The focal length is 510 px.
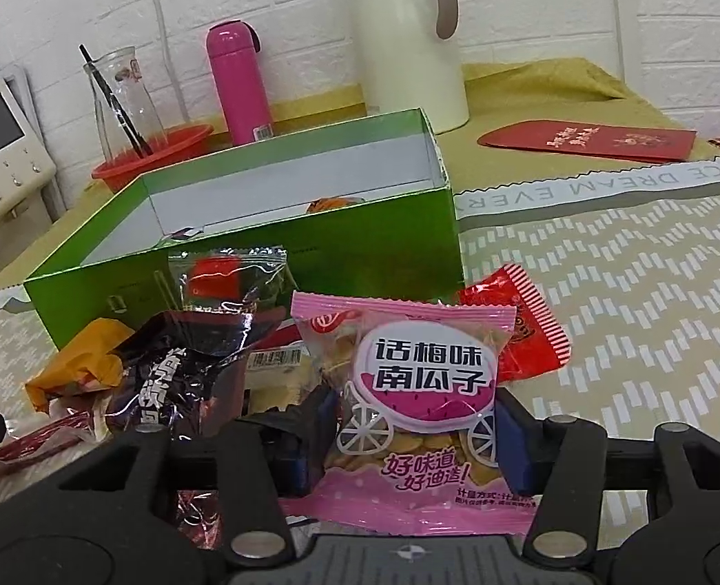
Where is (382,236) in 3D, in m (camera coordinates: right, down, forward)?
(0.011, -0.028, 0.257)

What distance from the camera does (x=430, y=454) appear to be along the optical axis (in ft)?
0.406

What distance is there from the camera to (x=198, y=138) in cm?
62.7

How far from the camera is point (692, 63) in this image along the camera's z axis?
0.607m

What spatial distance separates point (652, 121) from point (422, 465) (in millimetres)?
535

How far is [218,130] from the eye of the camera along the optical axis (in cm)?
73.0

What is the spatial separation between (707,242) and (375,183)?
284 mm

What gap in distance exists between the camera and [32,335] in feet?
1.248

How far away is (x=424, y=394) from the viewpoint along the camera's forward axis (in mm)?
127

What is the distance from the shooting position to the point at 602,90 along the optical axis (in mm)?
601

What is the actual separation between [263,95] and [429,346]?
604 mm

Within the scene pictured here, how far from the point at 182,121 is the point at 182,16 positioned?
0.547 feet

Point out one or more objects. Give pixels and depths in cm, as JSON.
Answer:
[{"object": "pink pumpkin-seed packet", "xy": [422, 408], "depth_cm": 12.6}]

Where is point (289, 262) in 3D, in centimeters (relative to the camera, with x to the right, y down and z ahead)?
(-3.7, -1.5, 26.7)

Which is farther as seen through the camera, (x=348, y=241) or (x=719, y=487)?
(x=348, y=241)

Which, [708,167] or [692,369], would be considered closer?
[692,369]

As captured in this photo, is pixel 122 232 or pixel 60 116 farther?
pixel 60 116

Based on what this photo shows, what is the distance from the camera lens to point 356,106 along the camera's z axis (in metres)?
0.699
